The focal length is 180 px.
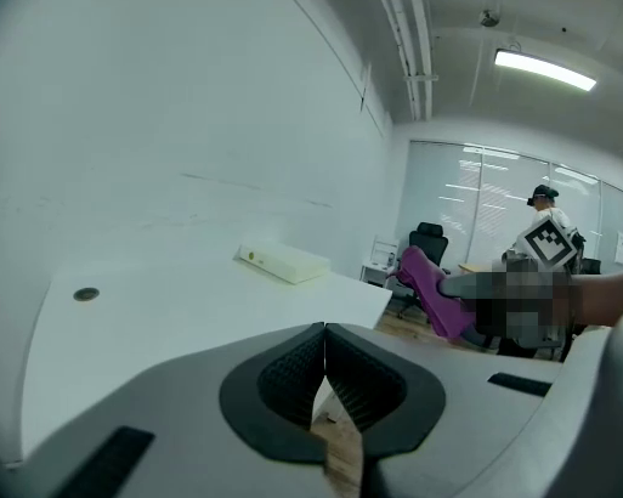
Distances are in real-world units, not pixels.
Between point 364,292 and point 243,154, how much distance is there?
74.4 centimetres

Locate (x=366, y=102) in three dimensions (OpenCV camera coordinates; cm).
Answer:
(55.0, -152.4, 153.0)

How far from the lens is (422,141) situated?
244.5cm

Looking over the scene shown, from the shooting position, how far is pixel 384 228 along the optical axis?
2.856 meters

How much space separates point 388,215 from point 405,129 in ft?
5.076

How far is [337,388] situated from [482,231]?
3297mm

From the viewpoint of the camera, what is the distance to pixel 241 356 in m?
0.073

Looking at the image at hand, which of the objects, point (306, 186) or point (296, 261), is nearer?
point (296, 261)

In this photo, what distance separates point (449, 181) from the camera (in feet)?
7.593

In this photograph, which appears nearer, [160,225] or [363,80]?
[160,225]

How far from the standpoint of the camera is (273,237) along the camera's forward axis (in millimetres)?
957

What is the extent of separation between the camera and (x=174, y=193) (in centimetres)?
51.1

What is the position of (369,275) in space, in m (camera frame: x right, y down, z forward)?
(0.927, 0.425, 2.831)

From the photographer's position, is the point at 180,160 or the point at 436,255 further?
the point at 436,255

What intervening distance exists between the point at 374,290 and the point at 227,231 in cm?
65.4

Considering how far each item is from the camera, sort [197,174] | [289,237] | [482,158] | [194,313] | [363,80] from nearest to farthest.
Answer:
1. [194,313]
2. [197,174]
3. [289,237]
4. [363,80]
5. [482,158]

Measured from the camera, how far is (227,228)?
71.8cm

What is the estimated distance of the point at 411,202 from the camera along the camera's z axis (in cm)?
267.6

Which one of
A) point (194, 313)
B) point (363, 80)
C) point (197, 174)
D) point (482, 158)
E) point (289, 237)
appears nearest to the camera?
point (194, 313)

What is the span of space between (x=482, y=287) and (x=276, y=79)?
106.8 centimetres

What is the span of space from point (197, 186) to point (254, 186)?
25.8 centimetres

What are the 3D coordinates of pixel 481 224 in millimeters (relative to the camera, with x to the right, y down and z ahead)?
(2574, -350, 2124)

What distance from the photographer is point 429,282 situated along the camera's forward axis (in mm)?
230
